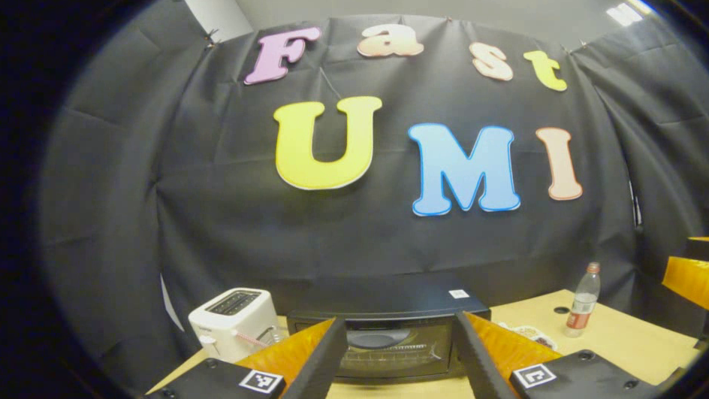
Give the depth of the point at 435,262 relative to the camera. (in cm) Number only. 66.4
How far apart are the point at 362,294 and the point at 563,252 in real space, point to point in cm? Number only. 75.3
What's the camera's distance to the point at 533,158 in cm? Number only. 66.1
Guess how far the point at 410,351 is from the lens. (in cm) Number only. 33.6
